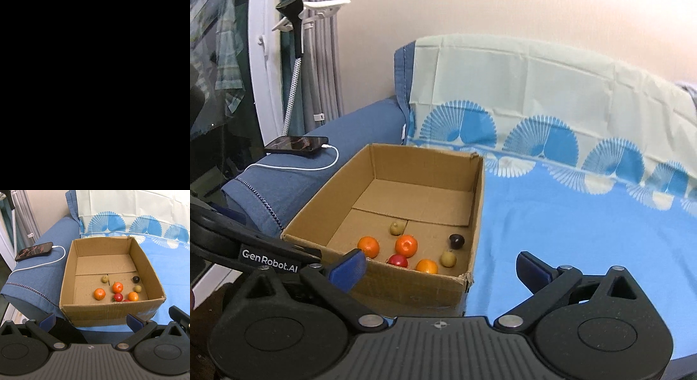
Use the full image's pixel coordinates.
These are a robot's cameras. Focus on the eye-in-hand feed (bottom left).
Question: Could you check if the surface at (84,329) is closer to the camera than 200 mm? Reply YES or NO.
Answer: NO

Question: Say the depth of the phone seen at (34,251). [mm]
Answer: Roughly 357 mm

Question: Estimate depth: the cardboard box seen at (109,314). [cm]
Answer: Roughly 28.2 cm

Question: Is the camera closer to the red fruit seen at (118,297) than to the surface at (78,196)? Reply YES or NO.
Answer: YES

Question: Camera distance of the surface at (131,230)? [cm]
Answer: Roughly 68.6 cm

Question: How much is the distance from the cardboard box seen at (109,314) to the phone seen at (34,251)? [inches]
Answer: Roughly 13.8 in

